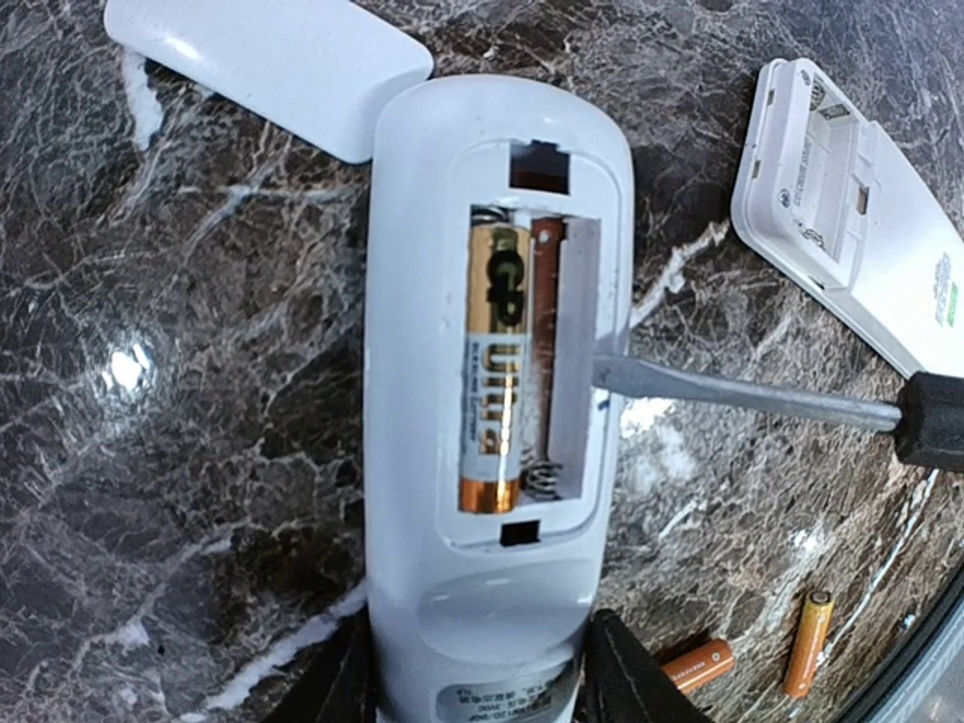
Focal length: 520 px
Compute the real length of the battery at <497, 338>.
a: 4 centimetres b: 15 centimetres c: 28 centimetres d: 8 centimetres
a
